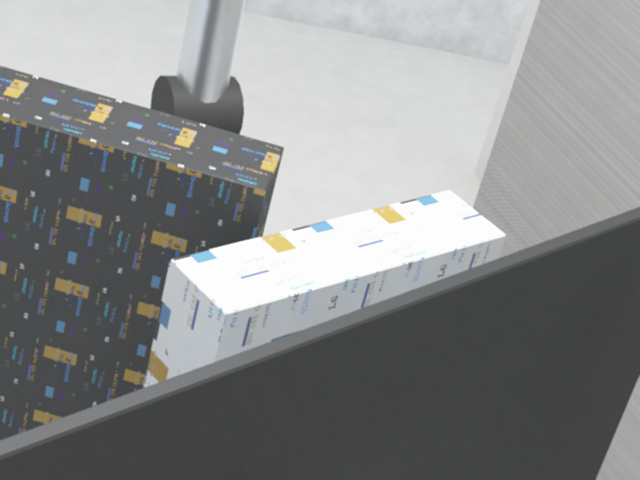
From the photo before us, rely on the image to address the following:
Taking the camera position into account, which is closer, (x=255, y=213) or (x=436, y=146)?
(x=255, y=213)

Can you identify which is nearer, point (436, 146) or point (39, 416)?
point (39, 416)

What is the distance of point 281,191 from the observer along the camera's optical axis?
9.899ft

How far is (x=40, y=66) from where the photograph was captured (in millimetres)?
3211

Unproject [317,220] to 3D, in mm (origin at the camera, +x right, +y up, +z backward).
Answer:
(-5, 36, -2960)

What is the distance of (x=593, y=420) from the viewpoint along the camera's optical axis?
84.7 centimetres

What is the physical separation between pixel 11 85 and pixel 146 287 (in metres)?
0.14

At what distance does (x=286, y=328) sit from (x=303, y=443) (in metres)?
0.22

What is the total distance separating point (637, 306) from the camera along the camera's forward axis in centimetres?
80.5

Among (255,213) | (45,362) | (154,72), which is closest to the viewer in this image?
(255,213)

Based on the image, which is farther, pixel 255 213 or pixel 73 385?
pixel 73 385

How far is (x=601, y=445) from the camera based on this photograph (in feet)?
2.87

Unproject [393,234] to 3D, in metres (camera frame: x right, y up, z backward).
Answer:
(0.042, 0.003, -0.928)

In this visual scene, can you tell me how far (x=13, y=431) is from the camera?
40.09 inches

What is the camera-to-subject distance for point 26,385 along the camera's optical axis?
3.272 ft

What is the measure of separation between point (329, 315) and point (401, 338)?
0.754 feet

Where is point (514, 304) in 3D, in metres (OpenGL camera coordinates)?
(0.086, -0.029, -0.712)

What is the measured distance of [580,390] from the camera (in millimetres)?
814

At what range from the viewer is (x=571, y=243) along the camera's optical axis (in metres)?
0.72

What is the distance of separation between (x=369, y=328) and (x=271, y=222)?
2.29 m

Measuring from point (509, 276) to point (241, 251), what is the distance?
0.731 feet

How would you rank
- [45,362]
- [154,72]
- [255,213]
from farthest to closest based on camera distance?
1. [154,72]
2. [45,362]
3. [255,213]

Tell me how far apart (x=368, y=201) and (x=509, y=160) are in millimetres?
1588
